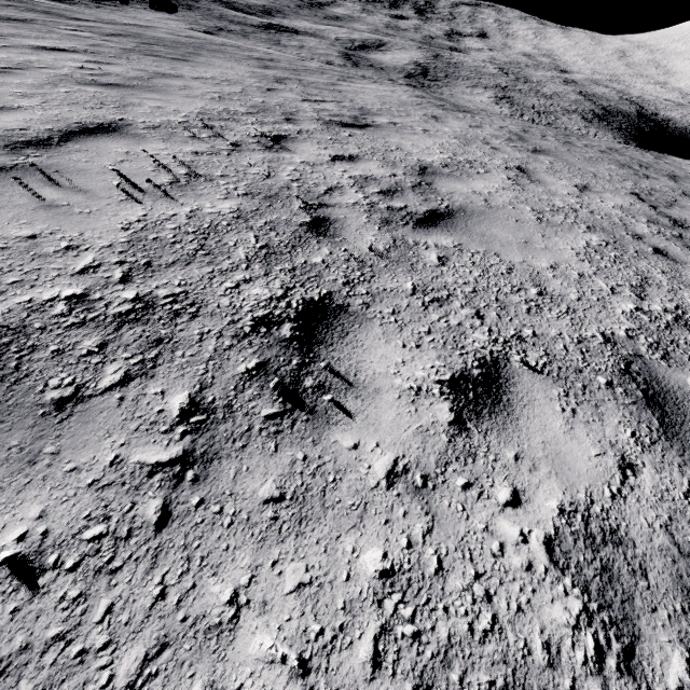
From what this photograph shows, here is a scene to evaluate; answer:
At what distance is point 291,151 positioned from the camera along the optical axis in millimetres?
4613

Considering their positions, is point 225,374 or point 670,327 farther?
point 670,327

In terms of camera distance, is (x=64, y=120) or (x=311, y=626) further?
(x=64, y=120)

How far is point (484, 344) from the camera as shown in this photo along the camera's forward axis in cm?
223

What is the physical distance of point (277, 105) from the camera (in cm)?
672

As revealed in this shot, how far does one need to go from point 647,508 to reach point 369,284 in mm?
1936

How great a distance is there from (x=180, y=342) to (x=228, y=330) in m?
0.25

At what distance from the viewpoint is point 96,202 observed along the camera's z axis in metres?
2.71

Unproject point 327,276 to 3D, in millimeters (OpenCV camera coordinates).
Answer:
(-129, -498, 2510)

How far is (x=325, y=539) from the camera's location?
1252 millimetres

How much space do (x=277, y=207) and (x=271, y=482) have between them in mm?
2610

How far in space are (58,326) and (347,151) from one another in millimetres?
4573

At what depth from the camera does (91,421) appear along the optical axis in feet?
4.73

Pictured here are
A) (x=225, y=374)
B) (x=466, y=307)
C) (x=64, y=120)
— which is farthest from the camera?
(x=64, y=120)

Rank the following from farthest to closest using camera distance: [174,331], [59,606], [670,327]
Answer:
[670,327] → [174,331] → [59,606]

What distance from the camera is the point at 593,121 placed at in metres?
73.9

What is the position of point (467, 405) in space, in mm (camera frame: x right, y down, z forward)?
(647, 322, 1823)

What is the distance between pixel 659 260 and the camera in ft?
12.8

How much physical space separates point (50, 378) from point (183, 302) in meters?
0.74

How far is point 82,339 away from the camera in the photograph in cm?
174

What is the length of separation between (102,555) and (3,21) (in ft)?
43.8

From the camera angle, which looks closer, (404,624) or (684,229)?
(404,624)

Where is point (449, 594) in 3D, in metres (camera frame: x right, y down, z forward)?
(0.36, 0.86, 1.19)
